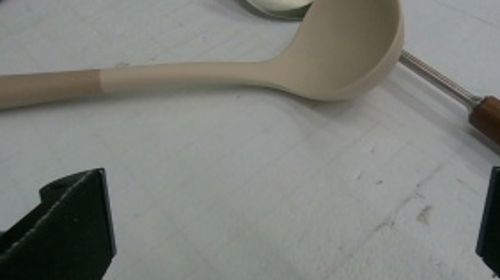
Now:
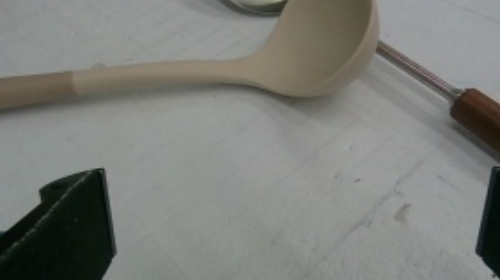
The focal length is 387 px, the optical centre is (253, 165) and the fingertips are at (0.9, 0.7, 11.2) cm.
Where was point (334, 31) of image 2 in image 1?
[359, 36]
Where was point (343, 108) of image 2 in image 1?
[364, 113]
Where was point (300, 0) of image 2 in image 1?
[324, 6]
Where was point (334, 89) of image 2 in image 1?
[358, 93]
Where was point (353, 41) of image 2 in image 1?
[380, 47]
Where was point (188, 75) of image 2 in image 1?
[214, 76]
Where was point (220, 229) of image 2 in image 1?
[248, 226]
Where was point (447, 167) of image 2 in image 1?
[466, 171]
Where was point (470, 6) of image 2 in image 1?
[485, 16]
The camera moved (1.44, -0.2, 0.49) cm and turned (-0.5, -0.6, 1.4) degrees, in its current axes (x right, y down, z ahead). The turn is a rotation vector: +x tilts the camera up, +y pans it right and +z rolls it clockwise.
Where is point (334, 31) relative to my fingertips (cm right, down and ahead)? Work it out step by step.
Match in image 1: (359, 36)
Lens distortion: small
Corrected for the turn = (359, 36) rotated by (0.5, 0.6, -1.4) degrees = (360, 29)
Parallax in x = 360 - 334 = 26 px
Pixels from centre = 360 - 253 = 107 px
Depth = (focal length · move right - pixels from centre · move ahead) / parallax = (387 · 1.44 - 107 · 0.49) / 26 = (557.28 - 52.43) / 26 = 504.85 / 26 = 19.4 cm
Right of the camera = (x - centre x) · depth / focal length = (334 - 253) · 19.4 / 387 = 4.1 cm
Down from the camera = (y - centre y) · depth / focal length = (31 - 165) · 19.4 / 387 = -6.7 cm
From the fingertips = (right, down, depth) - fingertips = (4.1, -6.7, 19.4) - (0.9, 0.7, 11.2) = (3.2, -7.4, 8.2) cm
Is that point where the fingertips would close? no
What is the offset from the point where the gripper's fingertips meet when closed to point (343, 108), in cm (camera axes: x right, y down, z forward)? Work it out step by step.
Match in image 1: (364, 113)
Lens distortion: small
Corrected for the turn = (364, 113) rotated by (0.5, 0.6, -1.4) degrees = (367, 107)
Parallax in x = 367 - 343 = 24 px
Pixels from centre = 367 - 253 = 114 px
Depth = (focal length · move right - pixels from centre · move ahead) / parallax = (387 · 1.44 - 114 · 0.49) / 24 = (557.28 - 55.86) / 24 = 501.42 / 24 = 20.9 cm
Right of the camera = (x - centre x) · depth / focal length = (343 - 253) · 20.9 / 387 = 4.9 cm
Down from the camera = (y - centre y) · depth / focal length = (108 - 165) · 20.9 / 387 = -3.1 cm
From the fingertips = (right, down, depth) - fingertips = (4.9, -3.1, 20.9) - (0.9, 0.7, 11.2) = (4.0, -3.8, 9.7) cm
Is that point where the fingertips would close? no
